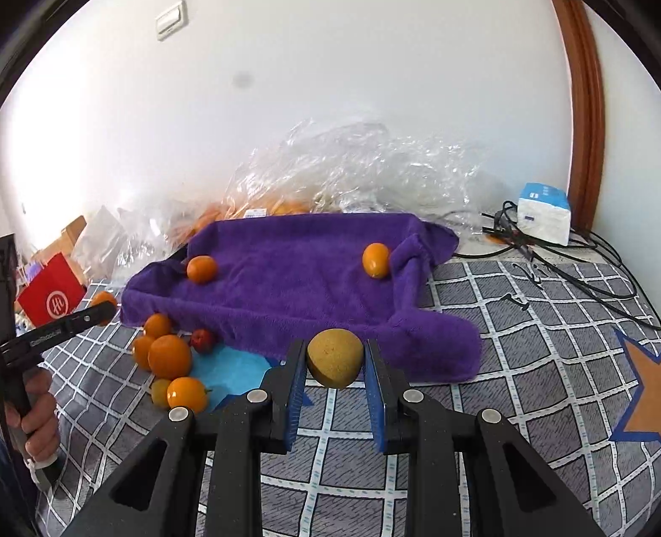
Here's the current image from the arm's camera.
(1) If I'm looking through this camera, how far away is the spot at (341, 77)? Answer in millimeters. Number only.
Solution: 364
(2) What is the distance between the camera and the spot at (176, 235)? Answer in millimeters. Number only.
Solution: 391
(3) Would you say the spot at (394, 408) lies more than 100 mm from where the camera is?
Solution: no
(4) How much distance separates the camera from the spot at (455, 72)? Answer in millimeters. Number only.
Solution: 314
